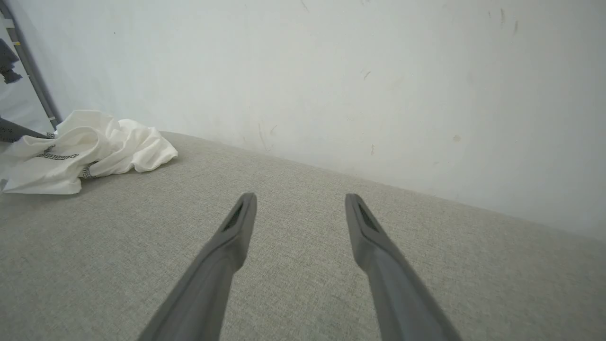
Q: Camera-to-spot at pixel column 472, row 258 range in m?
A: 0.187 m.
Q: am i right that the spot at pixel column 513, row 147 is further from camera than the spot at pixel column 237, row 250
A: Yes.
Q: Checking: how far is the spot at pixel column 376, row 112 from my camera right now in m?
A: 0.385 m.
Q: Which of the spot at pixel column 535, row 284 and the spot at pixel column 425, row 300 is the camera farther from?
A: The spot at pixel column 535, row 284.
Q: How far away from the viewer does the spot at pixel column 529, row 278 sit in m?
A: 0.169 m.
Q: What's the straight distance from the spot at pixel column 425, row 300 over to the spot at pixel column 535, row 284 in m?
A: 0.185 m.
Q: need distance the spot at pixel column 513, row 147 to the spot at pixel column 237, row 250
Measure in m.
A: 0.387 m.
